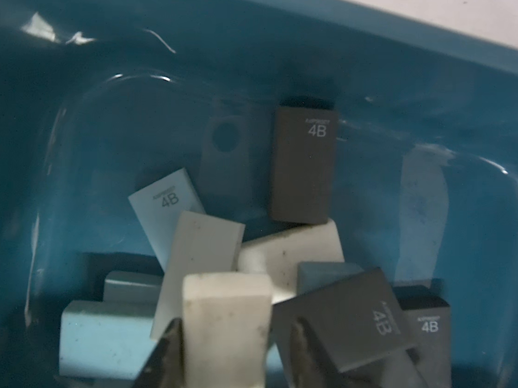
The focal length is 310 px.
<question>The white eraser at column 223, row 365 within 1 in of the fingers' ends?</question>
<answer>yes</answer>
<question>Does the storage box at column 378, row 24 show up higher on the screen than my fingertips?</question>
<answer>yes</answer>
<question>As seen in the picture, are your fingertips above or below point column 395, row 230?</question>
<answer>below</answer>
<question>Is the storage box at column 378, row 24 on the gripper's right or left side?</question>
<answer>right</answer>
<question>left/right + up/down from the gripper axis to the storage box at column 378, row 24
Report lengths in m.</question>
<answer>0.031 right, 0.082 up</answer>
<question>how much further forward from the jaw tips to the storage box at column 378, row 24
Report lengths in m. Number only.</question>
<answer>0.014</answer>
